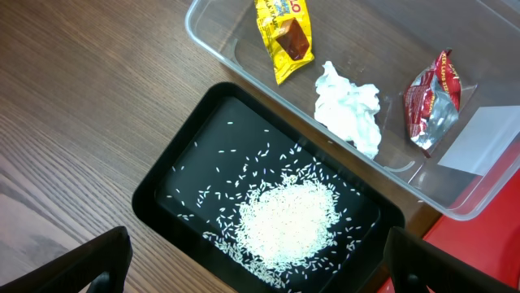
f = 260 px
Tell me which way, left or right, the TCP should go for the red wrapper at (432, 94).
right
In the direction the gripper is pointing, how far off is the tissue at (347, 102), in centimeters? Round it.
22cm more.
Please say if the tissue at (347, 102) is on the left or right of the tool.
The answer is right.
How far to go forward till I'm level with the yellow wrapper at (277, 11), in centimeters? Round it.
About 23cm, forward only.
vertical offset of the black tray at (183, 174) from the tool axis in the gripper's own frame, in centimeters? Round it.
Move 11cm down.
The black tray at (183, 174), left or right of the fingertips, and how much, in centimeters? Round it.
Estimate: 10cm to the left.
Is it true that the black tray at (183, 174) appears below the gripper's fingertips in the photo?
No.
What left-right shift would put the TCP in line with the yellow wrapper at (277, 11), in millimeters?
From here, 17mm to the right.
